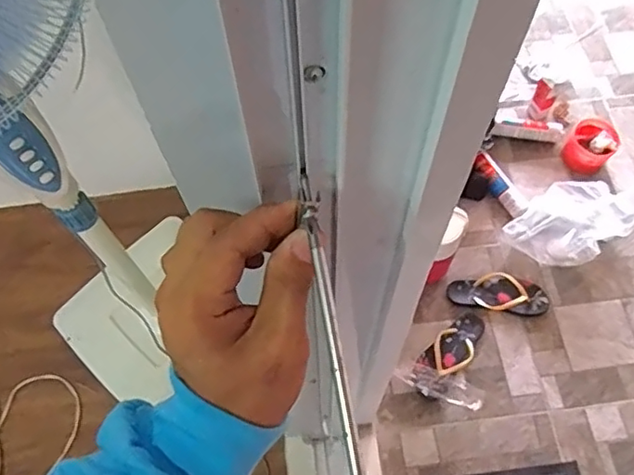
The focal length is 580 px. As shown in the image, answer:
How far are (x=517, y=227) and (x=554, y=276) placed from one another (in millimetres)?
159

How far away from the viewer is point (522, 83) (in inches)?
66.57

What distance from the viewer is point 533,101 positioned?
1.608 meters

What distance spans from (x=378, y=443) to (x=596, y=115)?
43.21 inches

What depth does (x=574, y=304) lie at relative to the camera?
4.537 ft

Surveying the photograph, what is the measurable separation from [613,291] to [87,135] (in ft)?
4.090

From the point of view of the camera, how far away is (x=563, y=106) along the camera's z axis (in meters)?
1.641

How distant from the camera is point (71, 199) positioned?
0.837m

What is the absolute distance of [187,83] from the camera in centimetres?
24.9

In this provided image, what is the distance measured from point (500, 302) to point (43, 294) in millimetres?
1076

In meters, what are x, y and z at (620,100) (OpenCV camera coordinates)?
(0.874, -0.394, 1.677)

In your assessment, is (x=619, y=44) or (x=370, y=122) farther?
(x=619, y=44)

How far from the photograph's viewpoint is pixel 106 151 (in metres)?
1.249

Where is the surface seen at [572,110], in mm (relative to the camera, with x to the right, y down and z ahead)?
(717, -356, 1637)

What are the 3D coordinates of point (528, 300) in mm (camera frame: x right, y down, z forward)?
(492, 146, 1355)

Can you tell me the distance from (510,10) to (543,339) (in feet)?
4.048

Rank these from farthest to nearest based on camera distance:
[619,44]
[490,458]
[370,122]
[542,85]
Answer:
[619,44] → [542,85] → [490,458] → [370,122]

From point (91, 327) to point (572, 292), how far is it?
1.131 metres

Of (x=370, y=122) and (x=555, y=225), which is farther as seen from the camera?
(x=555, y=225)

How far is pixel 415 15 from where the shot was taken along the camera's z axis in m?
0.200

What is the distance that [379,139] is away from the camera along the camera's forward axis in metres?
0.263

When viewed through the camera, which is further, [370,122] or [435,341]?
[435,341]

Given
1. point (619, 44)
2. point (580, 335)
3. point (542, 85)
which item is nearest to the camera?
point (580, 335)
